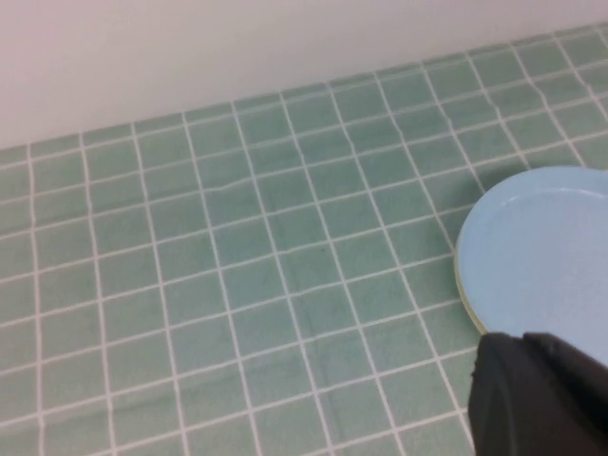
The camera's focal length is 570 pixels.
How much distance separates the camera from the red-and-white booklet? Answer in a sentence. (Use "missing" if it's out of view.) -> missing
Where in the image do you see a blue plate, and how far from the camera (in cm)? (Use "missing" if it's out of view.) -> (541, 247), 50.4 centimetres
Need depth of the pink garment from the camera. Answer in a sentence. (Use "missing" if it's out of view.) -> missing
